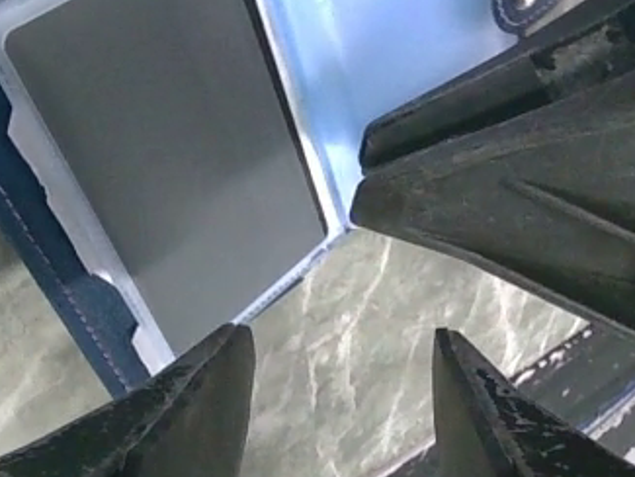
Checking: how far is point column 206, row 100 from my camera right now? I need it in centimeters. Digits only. 16.8
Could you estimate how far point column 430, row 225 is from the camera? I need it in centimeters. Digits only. 17.4
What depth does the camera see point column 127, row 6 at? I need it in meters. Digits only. 0.149
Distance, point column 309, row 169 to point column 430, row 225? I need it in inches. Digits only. 1.5
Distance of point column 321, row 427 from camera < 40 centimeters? Yes.
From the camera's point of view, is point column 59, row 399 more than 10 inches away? No.
